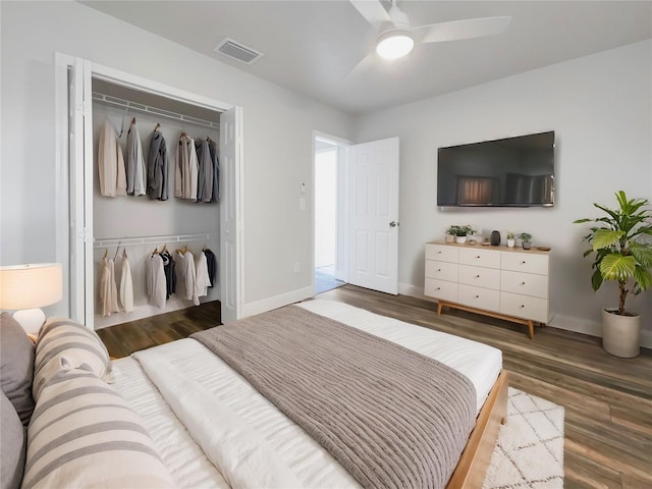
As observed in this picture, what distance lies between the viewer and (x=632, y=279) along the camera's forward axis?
271 cm

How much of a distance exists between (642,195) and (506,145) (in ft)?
3.86

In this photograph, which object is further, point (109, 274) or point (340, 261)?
point (340, 261)

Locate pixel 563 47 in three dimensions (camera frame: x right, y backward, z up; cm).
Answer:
(207, -268, 172)

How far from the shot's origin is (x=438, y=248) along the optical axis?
3.42 meters

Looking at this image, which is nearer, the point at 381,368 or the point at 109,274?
the point at 381,368

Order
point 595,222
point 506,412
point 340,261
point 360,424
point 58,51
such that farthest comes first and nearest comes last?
point 340,261, point 595,222, point 58,51, point 506,412, point 360,424

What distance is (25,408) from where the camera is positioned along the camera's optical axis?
2.80 ft

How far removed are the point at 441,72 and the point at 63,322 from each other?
3.61 metres

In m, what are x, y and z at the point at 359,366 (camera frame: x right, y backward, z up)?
(0.14, -1.25, -0.50)

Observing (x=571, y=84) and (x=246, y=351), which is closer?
(x=246, y=351)

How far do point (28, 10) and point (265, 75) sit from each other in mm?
1823

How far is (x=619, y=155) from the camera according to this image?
271 centimetres

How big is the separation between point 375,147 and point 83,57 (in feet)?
10.4

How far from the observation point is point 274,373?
1193 millimetres

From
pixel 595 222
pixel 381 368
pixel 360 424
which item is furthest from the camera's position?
pixel 595 222

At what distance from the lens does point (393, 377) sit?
46.1 inches

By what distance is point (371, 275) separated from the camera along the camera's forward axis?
4.40 m

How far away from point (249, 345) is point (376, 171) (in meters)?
3.36

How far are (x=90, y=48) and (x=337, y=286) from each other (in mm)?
3697

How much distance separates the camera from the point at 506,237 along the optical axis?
3283 mm

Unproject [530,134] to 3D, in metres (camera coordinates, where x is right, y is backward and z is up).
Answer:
(2.05, -3.08, 1.10)

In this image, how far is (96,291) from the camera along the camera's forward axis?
3043 millimetres
